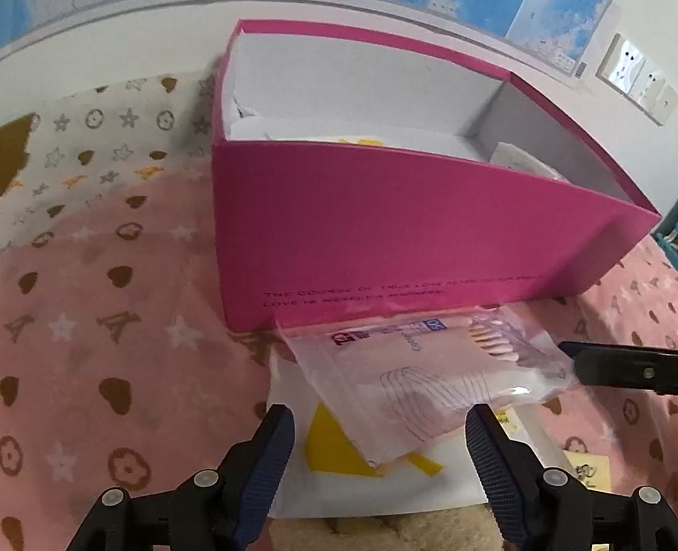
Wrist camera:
**Question:** pink box visible? Return a boolean.
**Answer:** true

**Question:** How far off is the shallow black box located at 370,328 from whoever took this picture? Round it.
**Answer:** shallow black box not visible

**Question:** How far from the camera would you say pixel 268,371 is? Round it.
**Answer:** 15 centimetres

